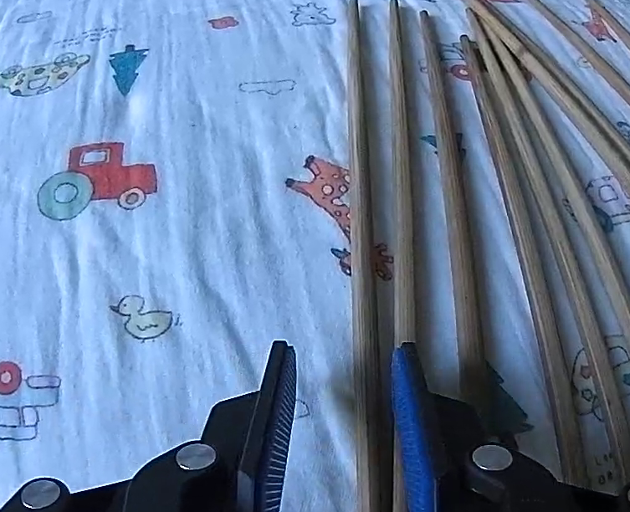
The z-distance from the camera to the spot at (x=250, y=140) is 7 in.
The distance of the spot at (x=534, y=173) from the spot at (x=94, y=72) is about 7 in.
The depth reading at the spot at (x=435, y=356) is 6 in.
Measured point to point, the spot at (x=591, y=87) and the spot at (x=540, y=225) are 4 in apart.
